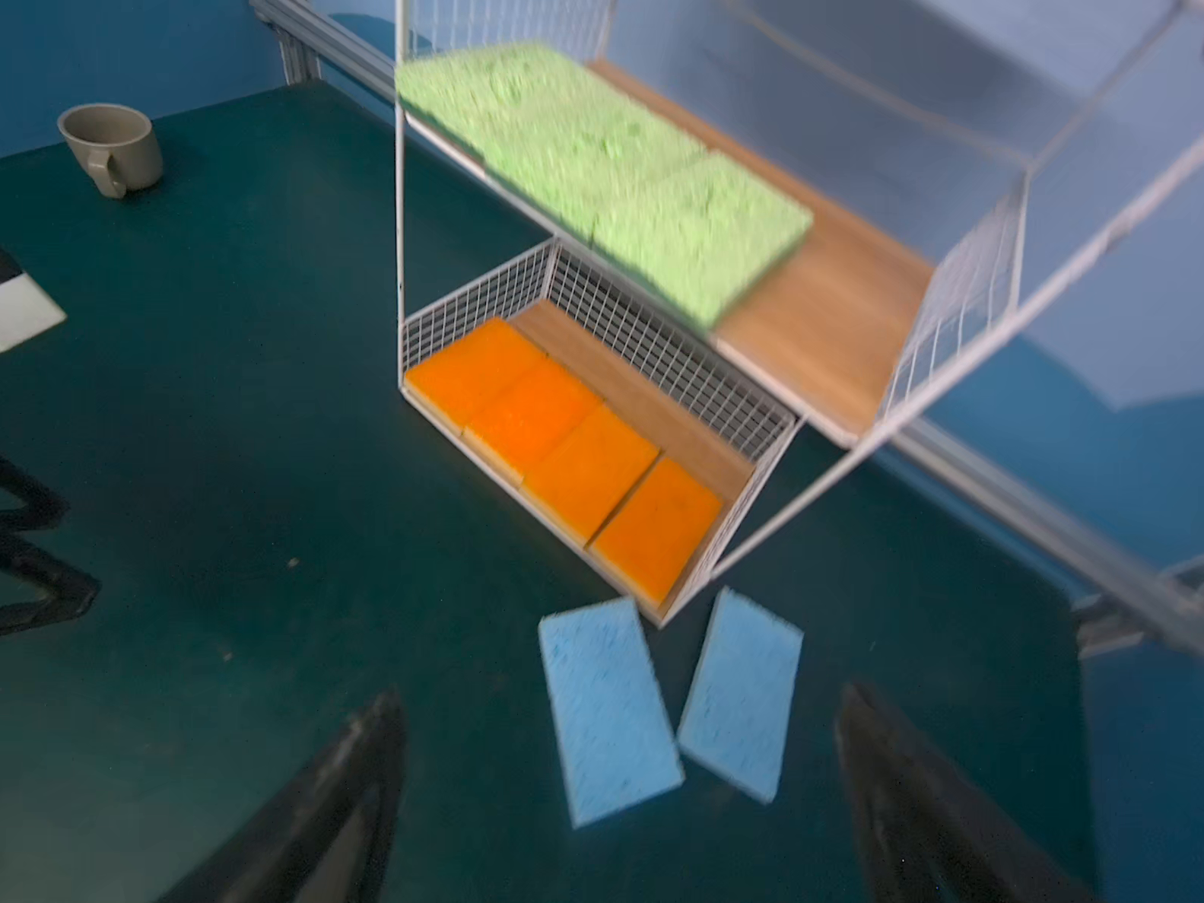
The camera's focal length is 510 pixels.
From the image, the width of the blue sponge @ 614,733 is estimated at 8 centimeters.
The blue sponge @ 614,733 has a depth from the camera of 35 centimeters.
